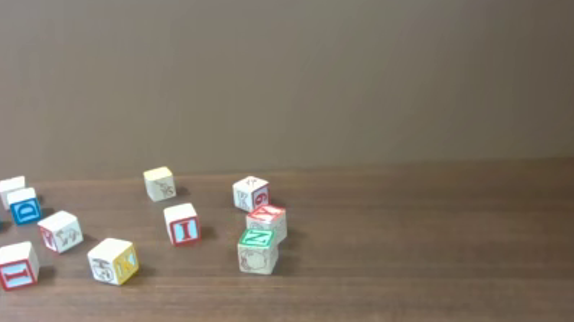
How much jaw opening does the bird cube located at (113, 256) require? Answer: 4.2 centimetres
What depth does the camera see the cat cube located at (61, 231) at? Answer: 47.7 centimetres
From the camera, how far is the red-faced cube located at (182, 224)? Answer: 47.5 centimetres
